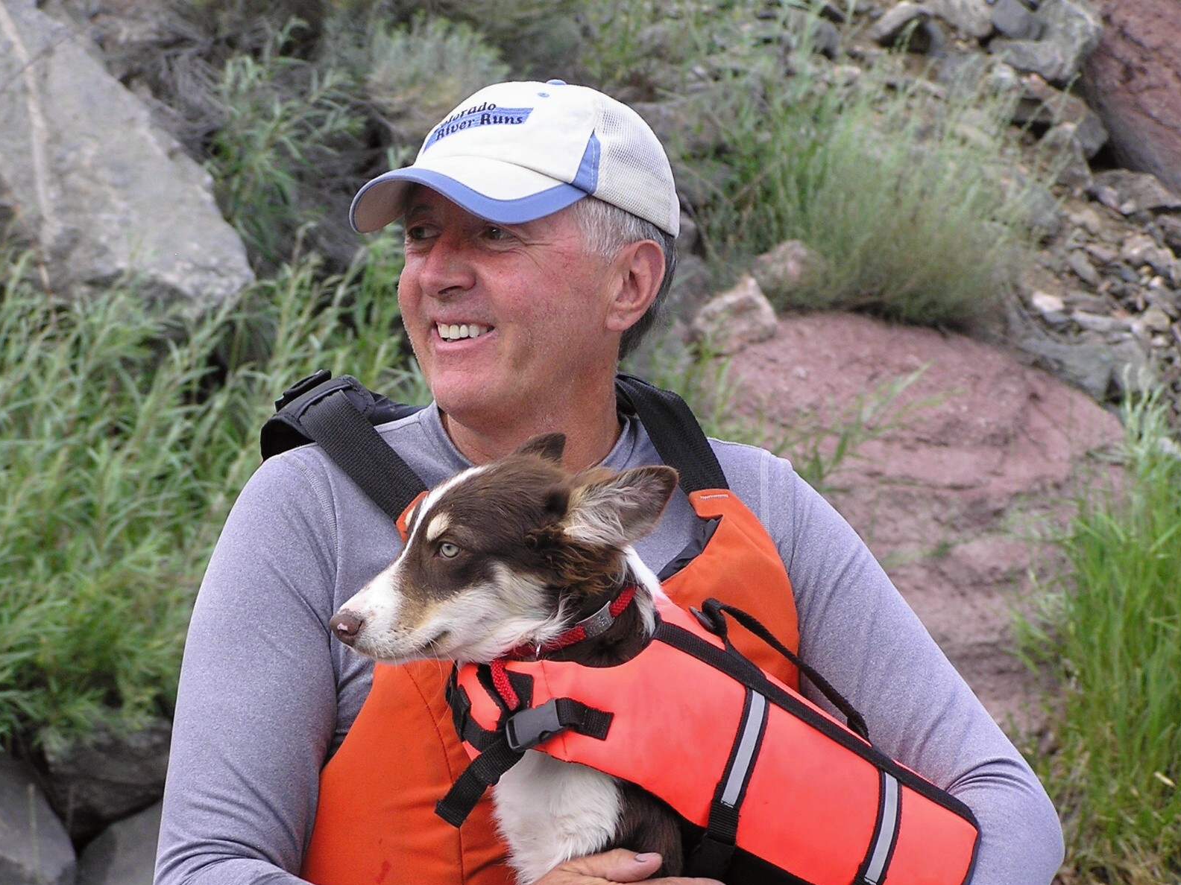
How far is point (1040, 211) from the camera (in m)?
7.297
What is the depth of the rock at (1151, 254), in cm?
717.6
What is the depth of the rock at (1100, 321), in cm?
668.4
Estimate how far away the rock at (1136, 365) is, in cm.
638.3
